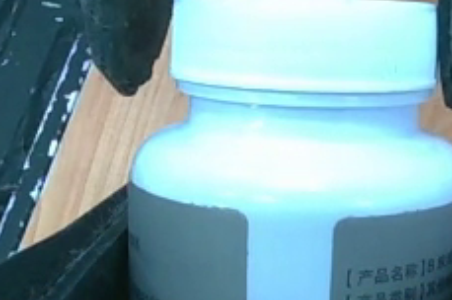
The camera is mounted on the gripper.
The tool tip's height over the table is 18cm.
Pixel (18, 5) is 0cm above the table.
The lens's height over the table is 33cm.
